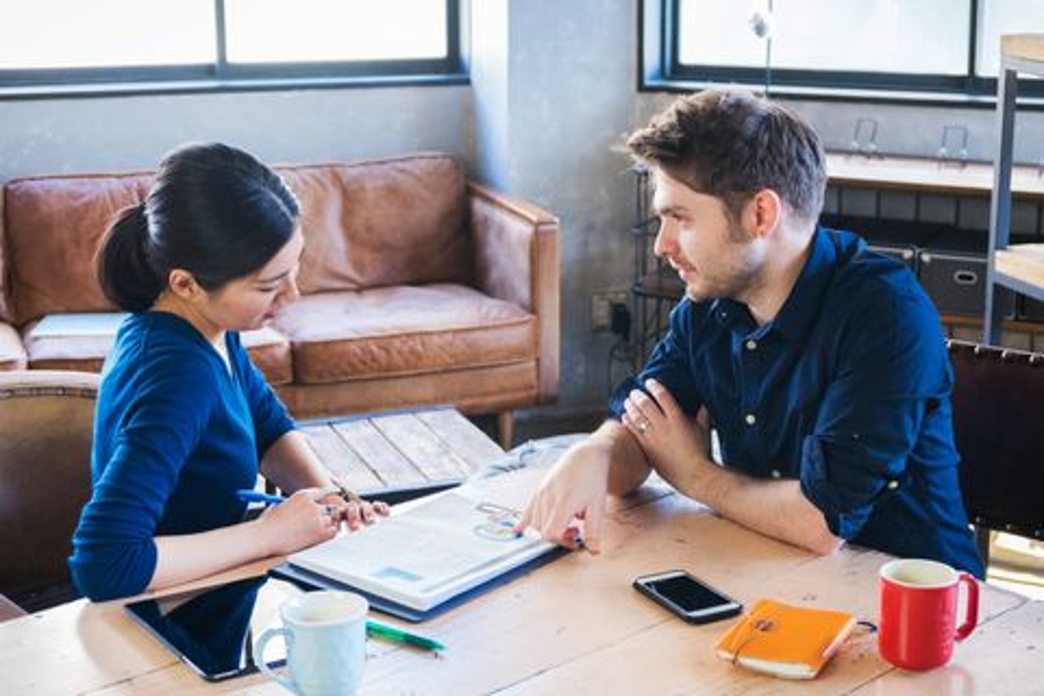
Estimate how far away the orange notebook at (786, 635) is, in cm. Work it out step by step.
Edge pixels: (717, 650), (856, 620)
Actual span across the line of sight ~ 14.4 cm
Span in the image = sqrt((856 - 717)**2 + (650 - 620)**2) = 142 px
Focal length ~ 1580 px
Distance = focal length * actual span / span in the image = 1580 * 14.4 / 142 = 160.2 cm
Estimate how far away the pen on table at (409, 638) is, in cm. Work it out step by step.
Edge pixels: (365, 627), (444, 647)
Actual span across the line of sight ~ 8.5 cm
Span in the image = sqrt((444 - 365)**2 + (647 - 627)**2) = 81 px
Distance = focal length * actual span / span in the image = 1580 * 8.5 / 81 = 165.8 cm
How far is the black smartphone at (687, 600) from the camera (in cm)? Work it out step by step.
Edge pixels: (632, 583), (743, 607)
Actual span across the line of sight ~ 12.4 cm
Span in the image = sqrt((743 - 632)**2 + (607 - 583)**2) = 114 px
Distance = focal length * actual span / span in the image = 1580 * 12.4 / 114 = 171.9 cm
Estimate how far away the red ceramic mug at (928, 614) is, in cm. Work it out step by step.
Edge pixels: (928, 560), (928, 670)
Actual span across the line of sight ~ 10.8 cm
Span in the image = 670 - 560 = 110 px
Distance = focal length * actual span / span in the image = 1580 * 10.8 / 110 = 155.1 cm
